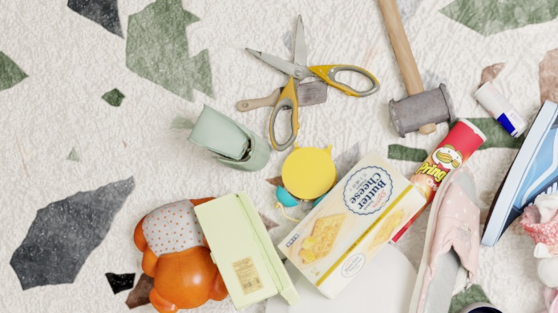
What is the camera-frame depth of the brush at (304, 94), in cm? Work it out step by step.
Edges: (236, 107), (327, 90)
Actual span across the line of sight ≈ 14.9 cm
Span in pixels = √((327 − 236)² + (107 − 90)²) = 93 px
Focal length ≈ 740 px
Depth = focal length × actual span / span in pixels = 740 × 14.9 / 93 = 118.6 cm
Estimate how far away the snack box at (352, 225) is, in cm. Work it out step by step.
Edges: (402, 175), (303, 276)
Actual span across the line of sight ≈ 21.0 cm
Span in pixels = √((402 − 303)² + (276 − 175)²) = 141 px
Depth = focal length × actual span / span in pixels = 740 × 21.0 / 141 = 110.2 cm
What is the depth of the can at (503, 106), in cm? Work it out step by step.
Edges: (480, 86), (522, 133)
Actual span across the line of sight ≈ 9.8 cm
Span in pixels = √((522 − 480)² + (133 − 86)²) = 63 px
Depth = focal length × actual span / span in pixels = 740 × 9.8 / 63 = 115.1 cm
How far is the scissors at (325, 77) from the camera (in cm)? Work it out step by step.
Edges: (271, 145), (376, 78)
Actual span across the line of sight ≈ 19.8 cm
Span in pixels = √((376 − 271)² + (145 − 78)²) = 125 px
Depth = focal length × actual span / span in pixels = 740 × 19.8 / 125 = 117.2 cm
